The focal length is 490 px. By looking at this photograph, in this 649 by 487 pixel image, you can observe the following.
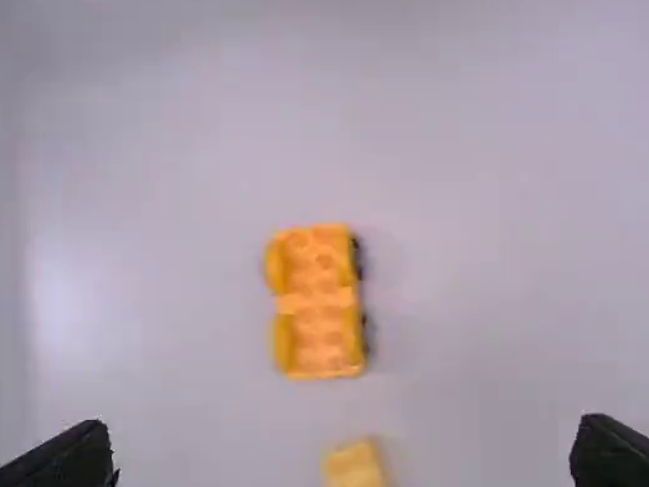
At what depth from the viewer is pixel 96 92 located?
1.258 feet

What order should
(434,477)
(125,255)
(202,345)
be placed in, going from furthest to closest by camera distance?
(125,255)
(202,345)
(434,477)

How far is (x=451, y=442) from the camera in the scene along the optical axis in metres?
0.29

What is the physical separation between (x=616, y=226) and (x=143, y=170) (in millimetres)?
321

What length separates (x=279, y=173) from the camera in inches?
13.38

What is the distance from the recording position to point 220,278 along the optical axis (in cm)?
33.8

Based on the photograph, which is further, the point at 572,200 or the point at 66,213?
the point at 66,213

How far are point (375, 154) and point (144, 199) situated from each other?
0.17 meters

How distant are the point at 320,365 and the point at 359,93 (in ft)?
0.60

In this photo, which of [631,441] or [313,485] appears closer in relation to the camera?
[631,441]

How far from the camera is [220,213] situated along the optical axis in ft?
1.13

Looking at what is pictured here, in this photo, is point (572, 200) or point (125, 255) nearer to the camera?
point (572, 200)

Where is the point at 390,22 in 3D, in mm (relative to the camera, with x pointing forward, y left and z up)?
(338, -45, 151)

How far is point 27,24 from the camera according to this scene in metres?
0.41

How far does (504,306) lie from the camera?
0.29 metres

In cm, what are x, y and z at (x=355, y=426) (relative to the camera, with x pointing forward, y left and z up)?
(30.3, -2.0, -11.6)

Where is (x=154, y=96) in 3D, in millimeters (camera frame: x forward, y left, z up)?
(371, 126, 109)

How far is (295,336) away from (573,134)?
0.21m

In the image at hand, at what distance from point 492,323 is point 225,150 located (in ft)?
0.71

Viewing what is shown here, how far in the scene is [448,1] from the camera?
0.33 meters

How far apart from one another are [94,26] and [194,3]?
84 mm

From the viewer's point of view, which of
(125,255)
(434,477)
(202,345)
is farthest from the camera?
(125,255)

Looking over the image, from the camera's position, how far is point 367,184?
1.066ft
